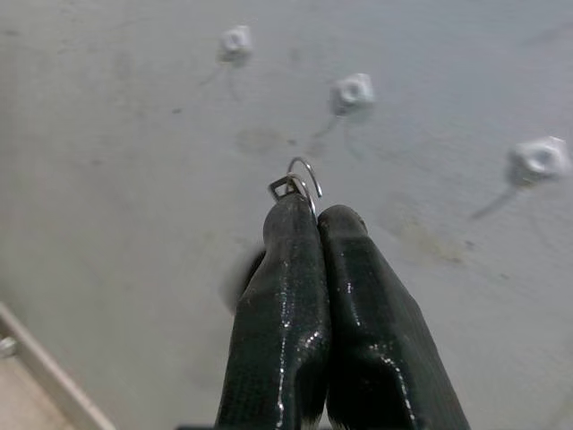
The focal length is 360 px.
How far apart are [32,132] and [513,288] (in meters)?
1.079

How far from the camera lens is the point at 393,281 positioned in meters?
0.067

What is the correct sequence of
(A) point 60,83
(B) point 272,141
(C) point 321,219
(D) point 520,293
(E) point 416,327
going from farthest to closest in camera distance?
(A) point 60,83, (B) point 272,141, (D) point 520,293, (C) point 321,219, (E) point 416,327

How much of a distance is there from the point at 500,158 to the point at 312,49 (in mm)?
290

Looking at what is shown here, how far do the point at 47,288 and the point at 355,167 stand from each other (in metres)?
0.864

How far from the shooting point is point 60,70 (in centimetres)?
86.3

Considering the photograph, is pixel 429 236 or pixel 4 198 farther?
pixel 4 198

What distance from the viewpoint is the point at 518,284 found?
430mm

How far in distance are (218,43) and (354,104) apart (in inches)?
10.36

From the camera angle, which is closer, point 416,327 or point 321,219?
point 416,327

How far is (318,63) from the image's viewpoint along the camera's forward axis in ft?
1.707

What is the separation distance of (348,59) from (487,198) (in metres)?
0.257

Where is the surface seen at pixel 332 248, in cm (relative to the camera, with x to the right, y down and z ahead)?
(0.9, 0.7, 7.3)

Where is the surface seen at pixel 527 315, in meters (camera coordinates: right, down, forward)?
(0.286, 0.124, 0.429)

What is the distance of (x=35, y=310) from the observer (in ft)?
3.153

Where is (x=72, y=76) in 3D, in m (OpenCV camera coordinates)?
(-0.502, -0.316, 0.846)

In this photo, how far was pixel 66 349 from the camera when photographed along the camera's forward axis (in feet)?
2.997

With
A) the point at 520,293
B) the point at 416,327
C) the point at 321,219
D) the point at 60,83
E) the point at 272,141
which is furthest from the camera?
the point at 60,83

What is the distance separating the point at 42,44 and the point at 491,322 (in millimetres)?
1100

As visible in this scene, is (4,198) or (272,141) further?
(4,198)

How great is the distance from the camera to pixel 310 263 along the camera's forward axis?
0.067m

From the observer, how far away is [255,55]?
56.5 centimetres

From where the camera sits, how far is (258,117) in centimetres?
57.3
